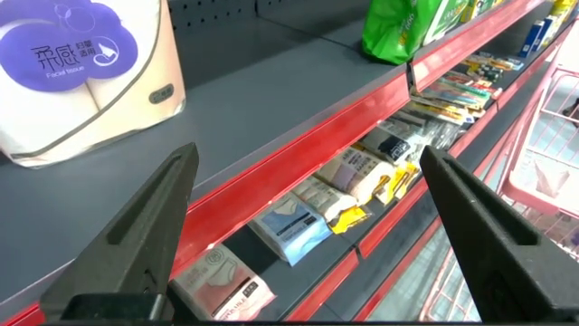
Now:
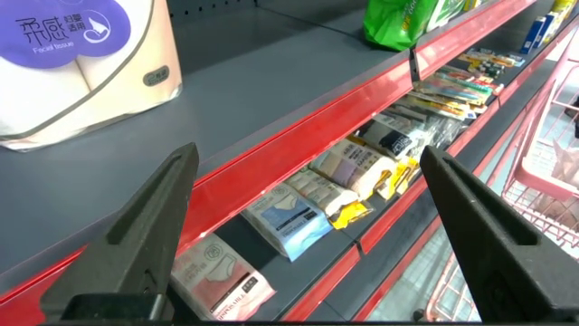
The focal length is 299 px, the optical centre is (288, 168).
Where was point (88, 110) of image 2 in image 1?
[96, 128]
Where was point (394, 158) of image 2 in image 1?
[393, 163]
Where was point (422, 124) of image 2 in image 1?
[421, 129]
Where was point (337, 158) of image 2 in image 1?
[337, 163]
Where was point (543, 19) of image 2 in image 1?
[541, 23]
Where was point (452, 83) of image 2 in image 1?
[451, 87]
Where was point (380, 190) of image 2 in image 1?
[379, 195]
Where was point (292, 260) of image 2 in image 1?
[292, 264]
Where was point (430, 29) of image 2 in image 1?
[426, 43]
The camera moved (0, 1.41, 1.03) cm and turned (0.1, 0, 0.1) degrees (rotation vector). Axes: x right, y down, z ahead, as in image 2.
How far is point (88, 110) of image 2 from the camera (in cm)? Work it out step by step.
Same point in image 1: (96, 128)
Lens distortion: small
Corrected for the turn = (96, 128) rotated by (-0.1, 0, -0.1) degrees = (96, 129)
Parallax in y = 129 - 110 = 19 px
Pixels from centre = 129 - 168 = -39 px
Depth = (focal length * move down - pixels from centre * move ahead) / parallax = (299 * 1.41 - (-39) * 1.03) / 19 = (421.59 - (-40.17)) / 19 = 461.76 / 19 = 24.3 cm
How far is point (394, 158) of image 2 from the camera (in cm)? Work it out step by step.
Same point in image 1: (393, 163)
Lens distortion: small
Corrected for the turn = (393, 163) rotated by (-0.1, 0, -0.1) degrees = (393, 163)
Parallax in y = 163 - 158 = 5 px, too small to triangulate
Depth ≈ 72.5 cm
